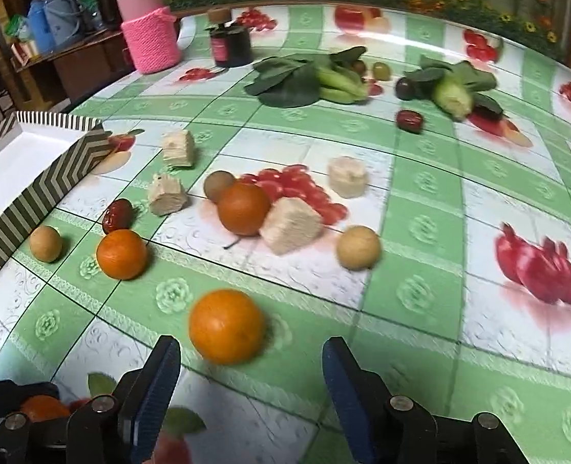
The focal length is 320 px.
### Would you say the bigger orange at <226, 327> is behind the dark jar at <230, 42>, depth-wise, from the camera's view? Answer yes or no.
no

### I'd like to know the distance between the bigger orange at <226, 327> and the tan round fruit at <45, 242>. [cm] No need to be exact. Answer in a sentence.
The actual distance between the bigger orange at <226, 327> and the tan round fruit at <45, 242> is close to 15 centimeters.

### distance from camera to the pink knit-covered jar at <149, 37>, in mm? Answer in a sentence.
The distance from the camera to the pink knit-covered jar at <149, 37> is 376 millimeters.

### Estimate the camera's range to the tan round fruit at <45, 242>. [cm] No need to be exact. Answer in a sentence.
Looking through the camera, the tan round fruit at <45, 242> is about 17 centimeters away.

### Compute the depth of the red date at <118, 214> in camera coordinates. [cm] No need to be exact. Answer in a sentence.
The estimated depth of the red date at <118, 214> from the camera is 19 centimeters.

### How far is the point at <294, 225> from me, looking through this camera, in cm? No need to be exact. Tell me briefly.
The point at <294, 225> sits 17 centimeters from the camera.

